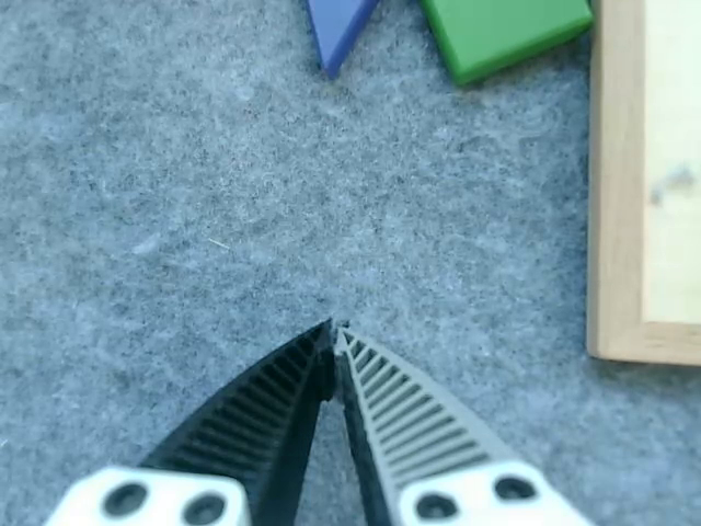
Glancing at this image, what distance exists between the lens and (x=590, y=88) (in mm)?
123

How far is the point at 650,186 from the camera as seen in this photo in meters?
0.120

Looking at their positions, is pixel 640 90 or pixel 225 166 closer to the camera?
pixel 640 90

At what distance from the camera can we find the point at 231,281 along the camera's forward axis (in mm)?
137

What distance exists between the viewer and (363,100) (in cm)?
13.5

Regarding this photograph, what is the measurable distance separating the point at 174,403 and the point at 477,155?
10.6cm

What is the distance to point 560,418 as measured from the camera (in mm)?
123

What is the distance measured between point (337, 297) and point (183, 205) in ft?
0.168

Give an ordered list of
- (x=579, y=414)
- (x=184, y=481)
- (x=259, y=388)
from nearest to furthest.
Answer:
(x=184, y=481) < (x=259, y=388) < (x=579, y=414)

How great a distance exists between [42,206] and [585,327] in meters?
0.154

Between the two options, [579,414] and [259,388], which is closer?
[259,388]

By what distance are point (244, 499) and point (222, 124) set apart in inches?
4.02

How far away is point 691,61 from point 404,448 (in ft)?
0.385

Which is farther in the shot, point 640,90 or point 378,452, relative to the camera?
point 640,90

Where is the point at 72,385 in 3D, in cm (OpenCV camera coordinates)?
(-7.9, 3.4, 14.1)

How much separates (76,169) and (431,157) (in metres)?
0.102

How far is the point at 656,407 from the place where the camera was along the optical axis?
120 mm

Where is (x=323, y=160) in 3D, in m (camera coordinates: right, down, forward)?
(-0.007, -0.028, 0.136)

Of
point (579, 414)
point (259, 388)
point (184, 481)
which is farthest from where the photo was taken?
point (579, 414)

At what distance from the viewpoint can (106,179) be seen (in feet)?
0.470

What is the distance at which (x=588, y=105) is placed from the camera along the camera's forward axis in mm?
128

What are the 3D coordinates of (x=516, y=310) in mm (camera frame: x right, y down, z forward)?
(42, 12, 126)

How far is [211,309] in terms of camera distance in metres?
0.137
